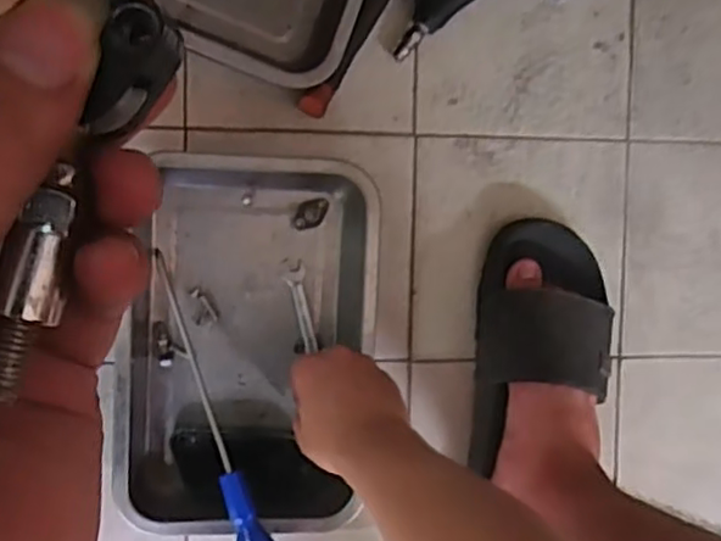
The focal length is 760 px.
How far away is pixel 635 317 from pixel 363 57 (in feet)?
1.149

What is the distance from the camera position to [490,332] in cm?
68.2

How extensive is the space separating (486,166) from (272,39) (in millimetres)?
220

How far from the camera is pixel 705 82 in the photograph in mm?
737

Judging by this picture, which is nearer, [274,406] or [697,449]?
[274,406]

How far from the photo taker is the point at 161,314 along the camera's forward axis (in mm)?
639

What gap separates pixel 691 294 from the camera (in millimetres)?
752

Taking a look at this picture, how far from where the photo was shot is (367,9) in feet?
2.076

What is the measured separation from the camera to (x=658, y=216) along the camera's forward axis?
2.430 feet

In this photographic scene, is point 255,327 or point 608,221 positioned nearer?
point 255,327

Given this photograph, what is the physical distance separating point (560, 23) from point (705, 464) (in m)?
0.446

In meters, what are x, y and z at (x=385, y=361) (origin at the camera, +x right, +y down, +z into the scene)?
(0.021, 0.082, 0.695)

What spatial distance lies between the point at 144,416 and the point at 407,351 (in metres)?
0.240

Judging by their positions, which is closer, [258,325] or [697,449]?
[258,325]

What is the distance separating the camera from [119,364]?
590 millimetres

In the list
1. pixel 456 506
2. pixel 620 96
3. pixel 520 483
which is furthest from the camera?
pixel 620 96

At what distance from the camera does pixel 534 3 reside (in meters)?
0.699

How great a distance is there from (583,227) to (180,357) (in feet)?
1.263

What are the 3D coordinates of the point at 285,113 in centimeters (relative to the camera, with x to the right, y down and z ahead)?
(-6.5, -13.5, 65.4)

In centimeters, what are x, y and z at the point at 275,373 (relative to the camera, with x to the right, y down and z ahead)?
(-7.6, 9.1, 66.8)

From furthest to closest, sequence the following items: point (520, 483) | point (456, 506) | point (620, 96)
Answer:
point (620, 96)
point (520, 483)
point (456, 506)

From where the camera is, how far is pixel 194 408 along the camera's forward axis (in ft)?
2.149

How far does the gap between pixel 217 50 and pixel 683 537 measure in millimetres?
475
